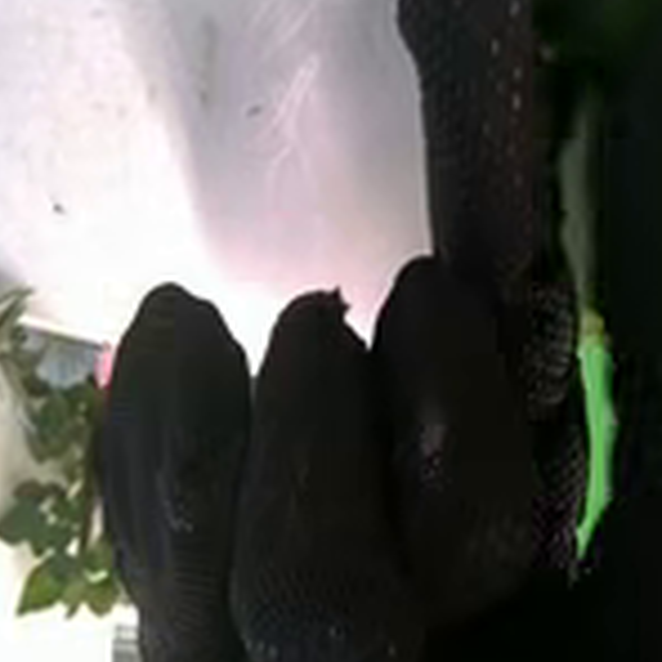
Input: How do the spot at column 172, row 149 and the spot at column 11, row 570 compare, which is closer to the camera?
Output: the spot at column 172, row 149
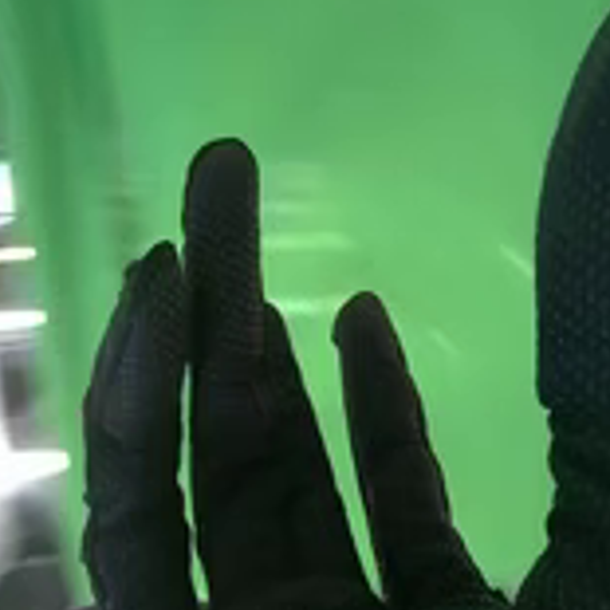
Input: How do the spot at column 399, row 143 and the spot at column 470, row 497 compare, which is closer to the camera?
Output: the spot at column 399, row 143
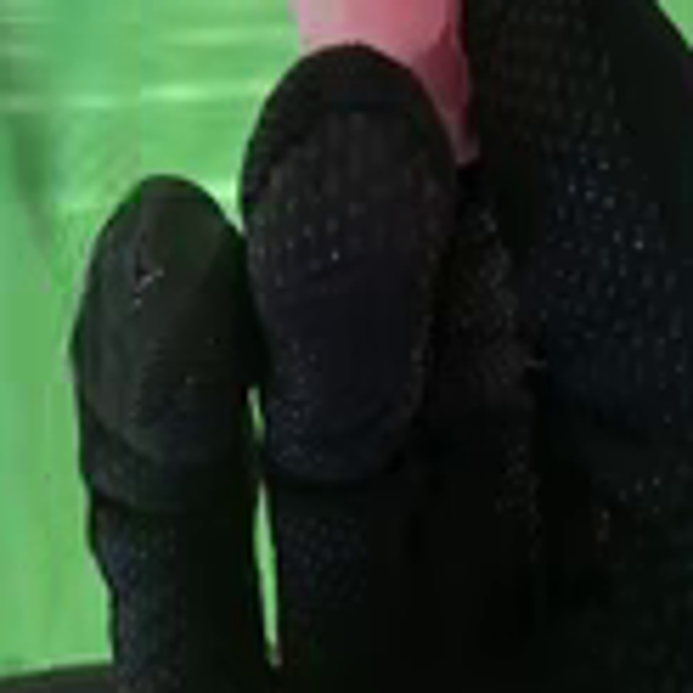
Input: How do the spot at column 8, row 81 and the spot at column 42, row 583 compare, which is closer to the camera?
Output: the spot at column 8, row 81
